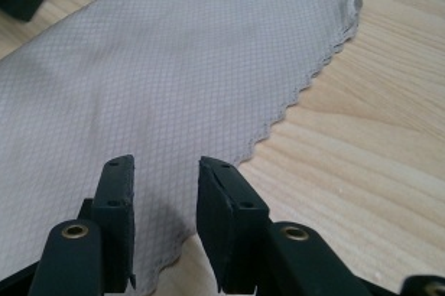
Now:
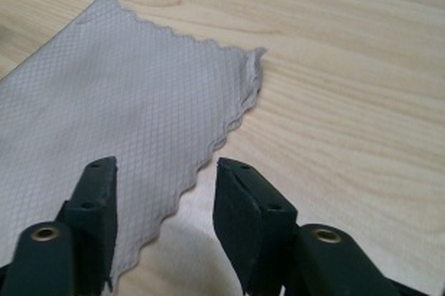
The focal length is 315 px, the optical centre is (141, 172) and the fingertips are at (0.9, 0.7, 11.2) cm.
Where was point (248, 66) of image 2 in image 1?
[349, 4]
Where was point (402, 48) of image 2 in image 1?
out of view
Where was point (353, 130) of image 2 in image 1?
[438, 70]
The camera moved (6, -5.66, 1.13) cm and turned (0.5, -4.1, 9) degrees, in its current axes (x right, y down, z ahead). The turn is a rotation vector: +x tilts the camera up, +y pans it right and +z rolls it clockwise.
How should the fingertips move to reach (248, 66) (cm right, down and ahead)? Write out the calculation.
Same point in image 1: (349, 4)
Lens distortion: small
With the camera's turn undone = (349, 4) rotated by (-0.5, 4.1, -9) degrees = (351, -34)
Disparity in x = 351 − 248 = 103 px
Pixels from centre = 351 − 141 = 210 px
Depth = (focal length × move right − pixels from centre × move ahead) / disparity = (315 × 6 − 210 × 1.13) / 103 = (1890 − 237.3) / 103 = 1652.7 / 103 = 16.0 cm
Right of the camera = (x − centre x) × depth / focal length = (248 − 141) × 16.0 / 315 = 5.4 cm
Down from the camera = (y − centre y) × depth / focal length = (66 − 172) × 16.0 / 315 = -5.4 cm
From the fingertips = (right, down, depth) − fingertips = (5.4, -5.4, 16.0) − (0.9, 0.7, 11.2) = (4.5, -6.1, 4.8) cm
If I closed now, would that point be between the fingertips? no
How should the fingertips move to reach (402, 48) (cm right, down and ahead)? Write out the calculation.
Same point in image 1: out of view, so can't triangulate
Estimated depth ≈ 16.0 cm
Right of the camera ≈ 13.4 cm
Down from the camera ≈ -6.4 cm
From the fingertips = (right, down, depth) − fingertips = (13.4, -6.4, 16.0) − (0.9, 0.7, 11.2) = (12.5, -7.1, 4.8) cm
If I closed now, would that point be between the fingertips? no
